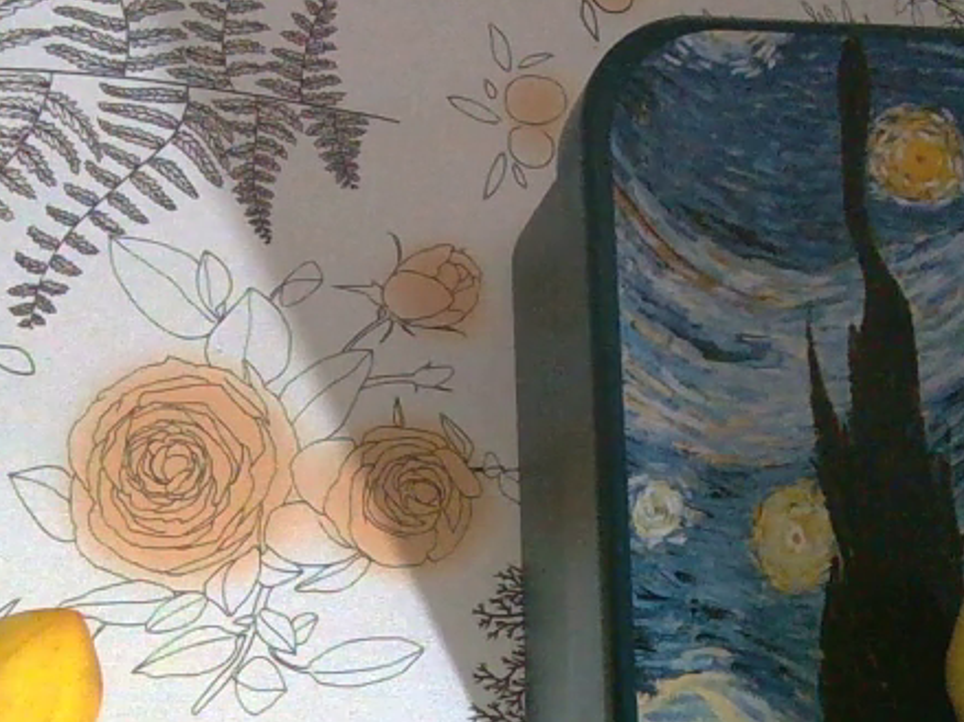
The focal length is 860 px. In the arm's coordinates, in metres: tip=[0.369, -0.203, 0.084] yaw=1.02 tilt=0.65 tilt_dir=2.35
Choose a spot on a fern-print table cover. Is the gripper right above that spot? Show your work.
Fern-print table cover: pixel (183, 99)
Spot straight below the gripper: (456, 579)
Offset right in the picture ~ -0.053 m
Offset up in the picture ~ 0.093 m
Picture right, in the arm's axes = (cos(yaw), sin(yaw)) = (cos(1.02), sin(1.02)) = (0.523, 0.852)
Picture up, in the arm's axes = (-sin(yaw), cos(yaw)) = (-0.852, 0.523)
Move = offset right * picture right + offset up * picture up = -0.053 * (0.523, 0.852) + 0.093 * (-0.852, 0.523) = (-0.107, 0.003) m
Goal = tip + move = (0.369, -0.203) + (-0.107, 0.003) = (0.262, -0.200) m
Distance to move = sqrt((-0.107)**2 + 0.003**2) = 0.107 m
Lined up (within 0.02 m)? 0.107 >= 0.02, so no
